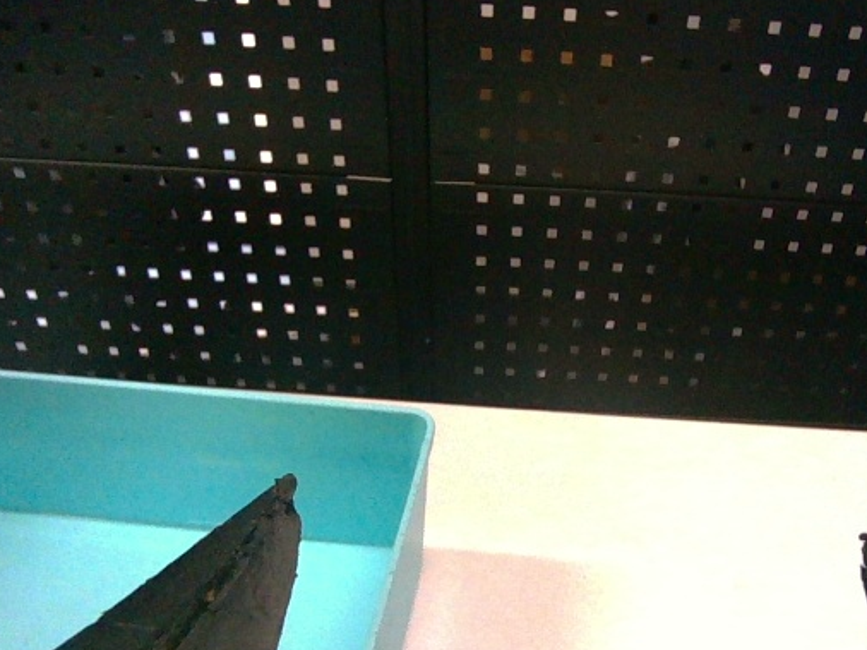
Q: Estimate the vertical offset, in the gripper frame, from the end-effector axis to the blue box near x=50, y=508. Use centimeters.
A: Move 21.0 cm down.
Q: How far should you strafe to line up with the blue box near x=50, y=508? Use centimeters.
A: For the blue box near x=50, y=508: 29.1 cm left.
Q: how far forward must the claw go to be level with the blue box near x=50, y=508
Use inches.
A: 8.8 in along the approach axis.
